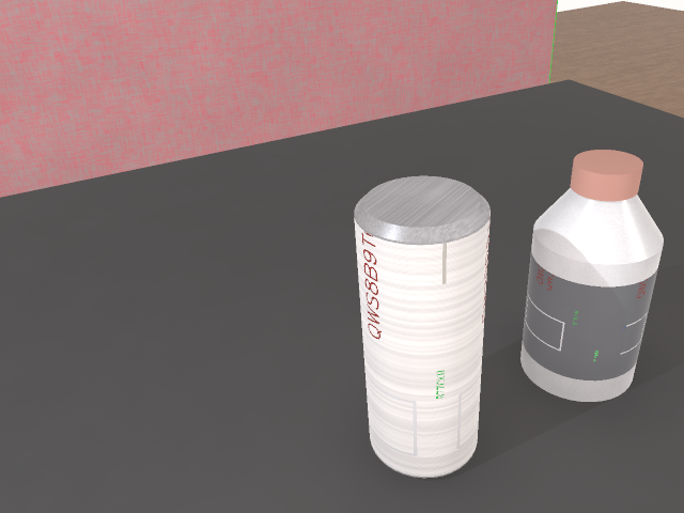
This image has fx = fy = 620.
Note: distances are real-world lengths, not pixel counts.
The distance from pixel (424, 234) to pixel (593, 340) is 134 mm.
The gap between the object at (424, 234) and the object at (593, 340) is 48 mm.
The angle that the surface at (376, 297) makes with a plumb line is 0 deg.
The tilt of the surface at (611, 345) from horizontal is 90 deg.
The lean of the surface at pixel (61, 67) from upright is 0 deg.
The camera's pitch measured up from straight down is 59 deg.
